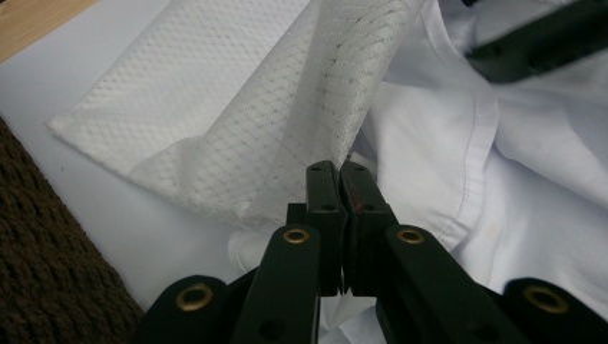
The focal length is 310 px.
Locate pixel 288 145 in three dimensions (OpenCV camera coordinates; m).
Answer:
(-0.007, -0.013, 0.152)

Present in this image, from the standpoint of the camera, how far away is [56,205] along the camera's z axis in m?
0.19

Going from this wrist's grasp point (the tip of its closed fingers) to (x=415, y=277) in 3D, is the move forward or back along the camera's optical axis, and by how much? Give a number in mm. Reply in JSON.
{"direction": "back", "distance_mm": 55}

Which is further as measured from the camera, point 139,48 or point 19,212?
point 139,48

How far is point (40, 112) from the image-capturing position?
23.4cm

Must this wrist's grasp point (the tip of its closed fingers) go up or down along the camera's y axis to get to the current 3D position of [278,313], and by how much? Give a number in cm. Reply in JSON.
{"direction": "down", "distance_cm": 2.1}

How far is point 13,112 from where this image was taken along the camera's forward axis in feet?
0.77

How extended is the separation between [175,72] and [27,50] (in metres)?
0.13

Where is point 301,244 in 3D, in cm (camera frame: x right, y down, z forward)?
(-0.1, 1.6, 6.8)

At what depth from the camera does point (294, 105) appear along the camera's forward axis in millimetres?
153

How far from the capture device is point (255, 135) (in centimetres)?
16.9

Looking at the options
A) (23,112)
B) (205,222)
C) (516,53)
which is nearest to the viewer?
(516,53)

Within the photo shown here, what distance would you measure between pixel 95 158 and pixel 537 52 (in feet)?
0.86

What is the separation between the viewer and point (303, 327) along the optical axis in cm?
4.7

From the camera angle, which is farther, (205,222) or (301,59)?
(205,222)

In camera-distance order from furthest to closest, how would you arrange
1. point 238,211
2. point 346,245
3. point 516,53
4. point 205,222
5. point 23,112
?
point 23,112
point 205,222
point 238,211
point 516,53
point 346,245

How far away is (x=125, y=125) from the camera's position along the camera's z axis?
0.745 ft

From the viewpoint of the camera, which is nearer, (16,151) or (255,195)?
(255,195)

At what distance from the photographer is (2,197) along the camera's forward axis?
157 mm

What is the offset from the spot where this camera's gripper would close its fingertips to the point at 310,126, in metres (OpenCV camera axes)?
(-0.007, -0.021, 0.022)

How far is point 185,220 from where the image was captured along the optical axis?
204 millimetres

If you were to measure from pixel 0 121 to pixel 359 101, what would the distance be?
0.876 ft

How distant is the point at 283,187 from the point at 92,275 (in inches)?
4.54

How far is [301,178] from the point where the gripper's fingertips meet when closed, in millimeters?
27

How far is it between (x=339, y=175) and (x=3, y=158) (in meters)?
0.21

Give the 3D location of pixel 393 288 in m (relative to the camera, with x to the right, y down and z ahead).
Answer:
(0.019, 0.025, 0.066)

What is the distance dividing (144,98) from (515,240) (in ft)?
0.87
